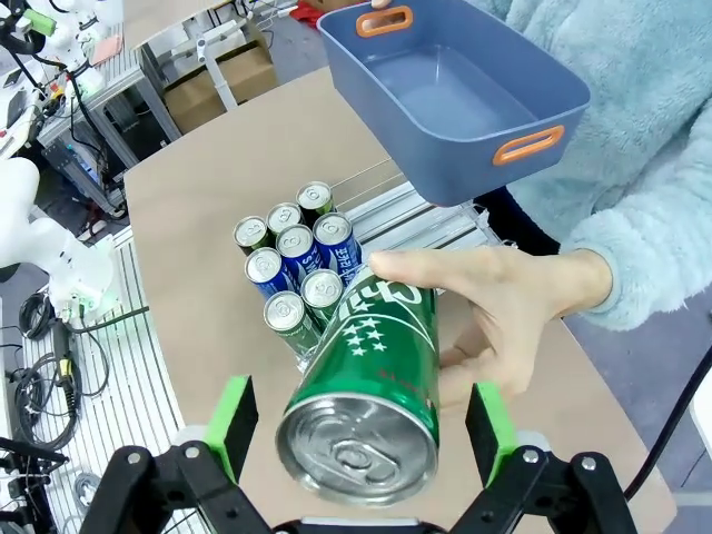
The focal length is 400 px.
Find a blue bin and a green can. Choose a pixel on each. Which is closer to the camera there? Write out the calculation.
Blue bin: at (473, 110), depth ≈ 41.7 cm
Green can: at (287, 317), depth ≈ 47.6 cm
Depths: 41.7 < 47.6
Closer: blue bin
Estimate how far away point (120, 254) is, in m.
0.926
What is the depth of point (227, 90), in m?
1.753
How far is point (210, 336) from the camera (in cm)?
63.8
